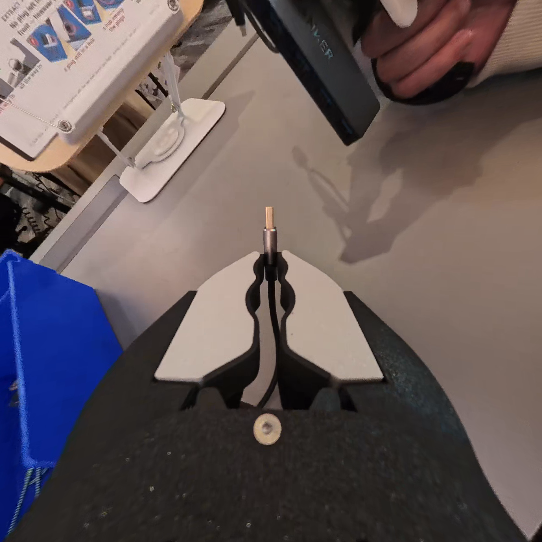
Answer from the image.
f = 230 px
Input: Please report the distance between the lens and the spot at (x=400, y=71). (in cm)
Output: 16.8 cm from the camera.
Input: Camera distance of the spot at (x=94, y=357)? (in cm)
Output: Close to 22.6 cm.
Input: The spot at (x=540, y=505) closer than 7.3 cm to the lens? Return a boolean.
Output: False
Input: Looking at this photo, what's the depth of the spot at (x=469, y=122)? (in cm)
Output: About 19.5 cm from the camera.
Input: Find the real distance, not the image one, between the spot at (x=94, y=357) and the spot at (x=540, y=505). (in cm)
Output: About 32.5 cm apart.
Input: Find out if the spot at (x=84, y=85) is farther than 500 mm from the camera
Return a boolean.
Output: False
